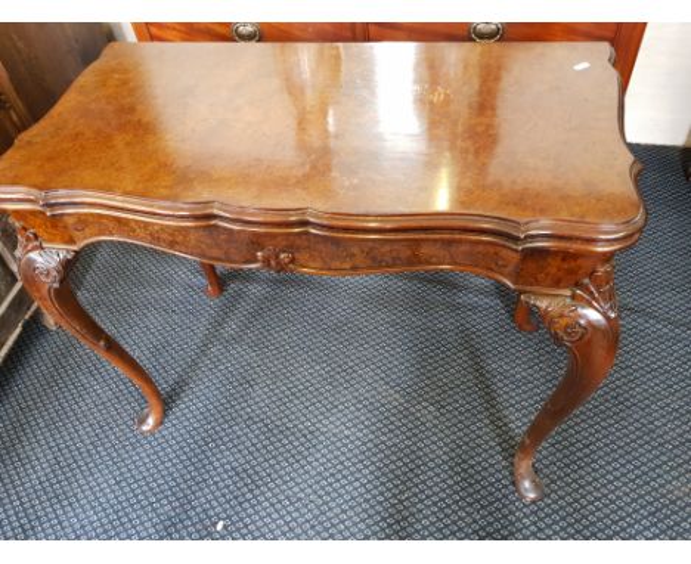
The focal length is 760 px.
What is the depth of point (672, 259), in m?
1.62
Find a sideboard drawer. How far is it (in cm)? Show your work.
Location: (499, 34)
Edges: (369, 31), (617, 31)
Size in the image = 617 - 369 = 248 px
Real size ~ 48.3 cm
Distance from the camera = focal length * real size / size in the image = 760 * 48.3 / 248 = 148.0 cm
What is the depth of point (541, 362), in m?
1.46
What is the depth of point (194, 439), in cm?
139.3
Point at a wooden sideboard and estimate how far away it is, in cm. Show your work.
Location: (408, 31)
Edges: (138, 31), (638, 40)
Size in the image = sqrt((638 - 138)**2 + (40 - 31)**2) = 500 px
Real size ~ 98.3 cm
Distance from the camera = focal length * real size / size in the image = 760 * 98.3 / 500 = 149.4 cm
